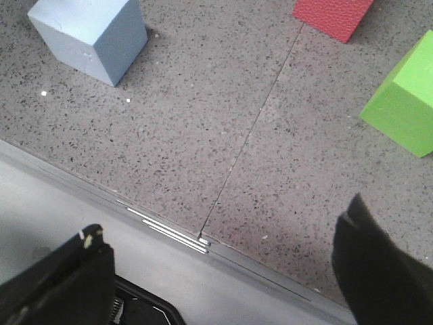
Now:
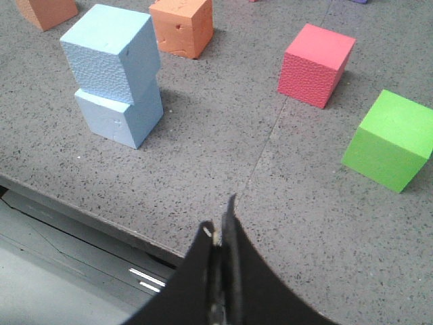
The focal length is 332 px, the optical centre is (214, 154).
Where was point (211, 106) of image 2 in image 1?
[208, 32]
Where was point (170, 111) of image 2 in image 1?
[156, 35]
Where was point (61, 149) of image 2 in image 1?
[21, 82]
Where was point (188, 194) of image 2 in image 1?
[177, 148]
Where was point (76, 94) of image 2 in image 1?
[31, 13]
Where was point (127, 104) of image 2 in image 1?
[97, 33]
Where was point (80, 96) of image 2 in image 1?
[35, 17]
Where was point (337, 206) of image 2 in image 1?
[348, 170]
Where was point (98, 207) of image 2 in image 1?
[70, 159]
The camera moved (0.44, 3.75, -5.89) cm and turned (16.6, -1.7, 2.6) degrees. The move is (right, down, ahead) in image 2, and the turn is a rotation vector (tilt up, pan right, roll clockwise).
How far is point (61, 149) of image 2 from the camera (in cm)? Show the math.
In image 1: (21, 82)
Lens distortion: small
With the camera's turn undone = (21, 82) rotated by (-16.6, 1.7, -2.6) degrees = (36, 188)
Shift in y = 188 - 149 = 39 px
Pixels from centre = 188 - 154 = 34 px
Depth = (focal length * move down - pixels from centre * move ahead) / shift = (332 * 3.75 - 34 * (-5.89)) / 39 = (1245 - (-200.26)) / 39 = 1445.26 / 39 = 37.1 cm
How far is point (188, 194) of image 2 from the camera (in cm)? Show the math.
In image 1: (177, 148)
Lens distortion: small
With the camera's turn undone = (177, 148) rotated by (-16.6, 1.7, -2.6) degrees = (188, 248)
Shift in y = 248 - 194 = 54 px
Pixels from centre = 248 - 154 = 94 px
Depth = (focal length * move down - pixels from centre * move ahead) / shift = (332 * 3.75 - 94 * (-5.89)) / 54 = (1245 - (-553.66)) / 54 = 1798.66 / 54 = 33.3 cm
